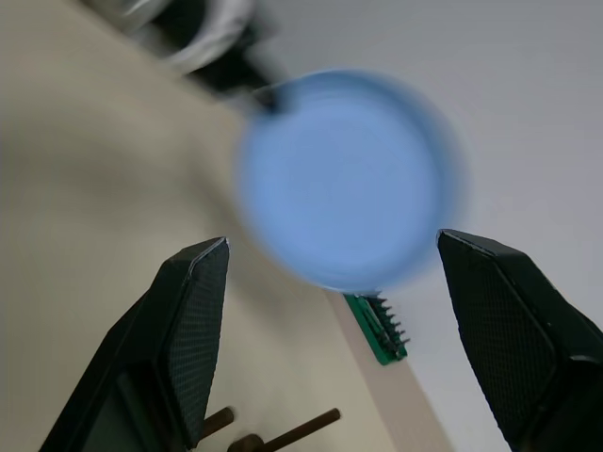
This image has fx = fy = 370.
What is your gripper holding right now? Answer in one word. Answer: Nothing
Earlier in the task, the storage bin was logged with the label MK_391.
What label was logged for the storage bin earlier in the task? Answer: The storage bin was logged with the label MK_391.
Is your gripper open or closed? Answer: The gripper is open.
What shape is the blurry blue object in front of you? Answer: The blue object is round.
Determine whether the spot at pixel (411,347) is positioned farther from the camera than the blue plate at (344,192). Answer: Yep
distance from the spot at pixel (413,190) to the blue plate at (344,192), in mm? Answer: Around 55 mm, point to point.
